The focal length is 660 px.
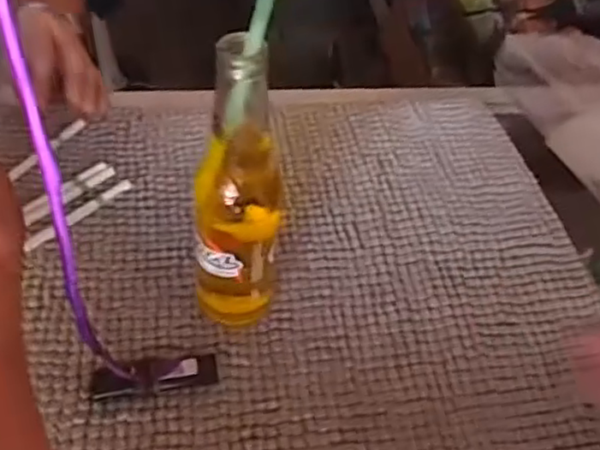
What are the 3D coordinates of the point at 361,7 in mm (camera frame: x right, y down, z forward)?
(159, -563, 1707)

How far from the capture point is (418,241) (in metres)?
0.537

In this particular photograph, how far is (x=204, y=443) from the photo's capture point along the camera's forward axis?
41.6 centimetres

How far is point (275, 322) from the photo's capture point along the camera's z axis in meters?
0.480

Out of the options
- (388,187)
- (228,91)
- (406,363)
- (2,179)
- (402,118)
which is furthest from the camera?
(402,118)

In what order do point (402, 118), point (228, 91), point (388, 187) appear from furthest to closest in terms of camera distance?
point (402, 118), point (388, 187), point (228, 91)

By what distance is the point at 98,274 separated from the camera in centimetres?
49.6

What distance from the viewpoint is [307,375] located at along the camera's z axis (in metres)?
0.452

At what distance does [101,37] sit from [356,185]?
186.1cm

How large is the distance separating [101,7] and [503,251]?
206.1cm

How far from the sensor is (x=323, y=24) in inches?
70.75

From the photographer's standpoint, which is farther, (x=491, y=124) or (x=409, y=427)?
(x=491, y=124)

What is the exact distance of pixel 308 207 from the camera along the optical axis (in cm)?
55.5

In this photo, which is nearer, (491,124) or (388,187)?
(388,187)

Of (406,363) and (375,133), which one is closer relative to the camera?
(406,363)

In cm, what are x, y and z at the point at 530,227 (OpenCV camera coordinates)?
(19.3, 0.2, 55.2)

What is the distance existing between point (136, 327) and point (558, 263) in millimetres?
332

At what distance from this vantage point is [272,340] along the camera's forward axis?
1.536 feet

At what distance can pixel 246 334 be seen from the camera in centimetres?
47.1

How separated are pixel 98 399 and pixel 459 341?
25.1 centimetres

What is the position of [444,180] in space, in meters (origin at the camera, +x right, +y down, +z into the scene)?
(0.129, -0.040, 0.588)

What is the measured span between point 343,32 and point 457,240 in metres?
1.340

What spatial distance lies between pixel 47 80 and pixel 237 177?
25.9cm
